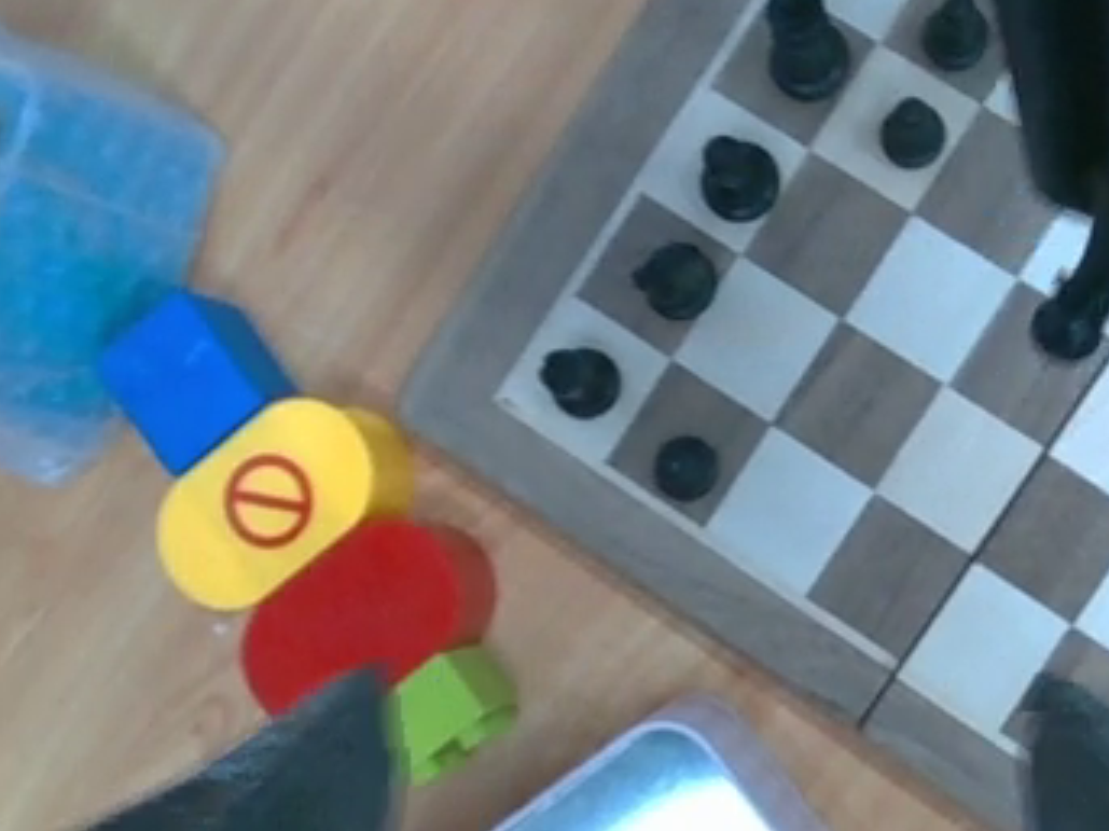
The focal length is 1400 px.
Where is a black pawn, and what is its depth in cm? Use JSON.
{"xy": [806, 50], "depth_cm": 33.1}
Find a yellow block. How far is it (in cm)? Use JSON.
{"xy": [302, 476], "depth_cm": 35.4}
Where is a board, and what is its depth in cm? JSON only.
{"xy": [987, 518], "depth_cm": 33.6}
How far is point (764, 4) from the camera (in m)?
0.344
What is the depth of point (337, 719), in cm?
12.7
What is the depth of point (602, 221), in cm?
35.0
